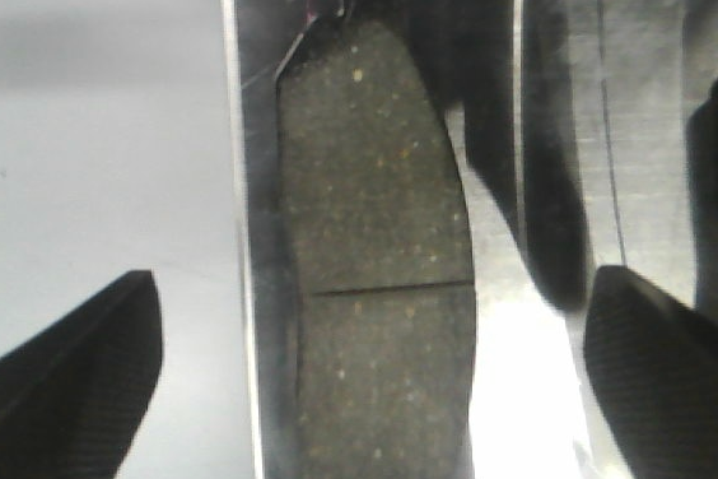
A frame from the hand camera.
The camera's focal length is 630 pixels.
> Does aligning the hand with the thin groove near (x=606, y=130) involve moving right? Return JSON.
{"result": true}
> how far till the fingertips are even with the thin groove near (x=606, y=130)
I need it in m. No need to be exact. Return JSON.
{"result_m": 0.02}
